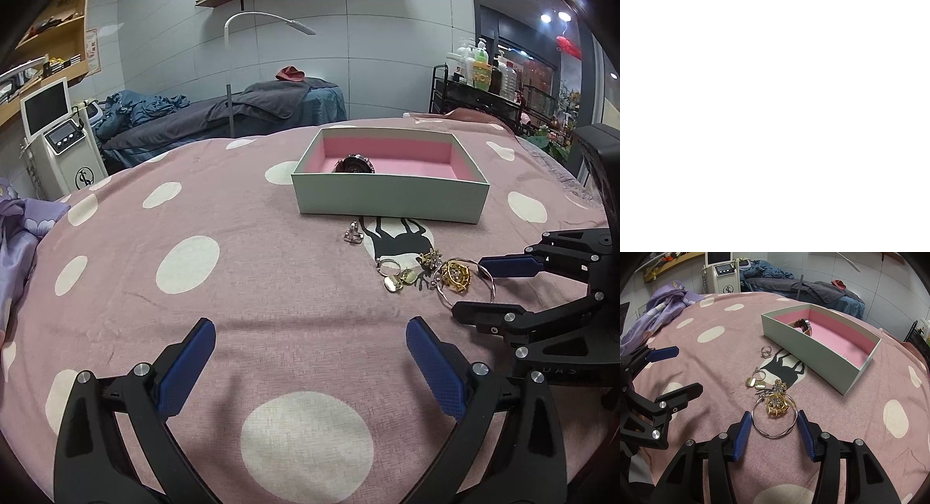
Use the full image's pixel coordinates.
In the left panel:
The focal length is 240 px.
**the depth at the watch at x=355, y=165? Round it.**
Maybe 27cm.

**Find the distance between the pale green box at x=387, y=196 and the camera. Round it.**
Roughly 22cm from the viewpoint.

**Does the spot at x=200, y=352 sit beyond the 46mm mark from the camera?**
yes

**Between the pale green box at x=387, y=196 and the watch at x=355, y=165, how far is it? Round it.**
Around 7cm, point to point.

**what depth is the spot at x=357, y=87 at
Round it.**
Depth: 116cm.

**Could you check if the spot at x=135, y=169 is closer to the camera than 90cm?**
yes

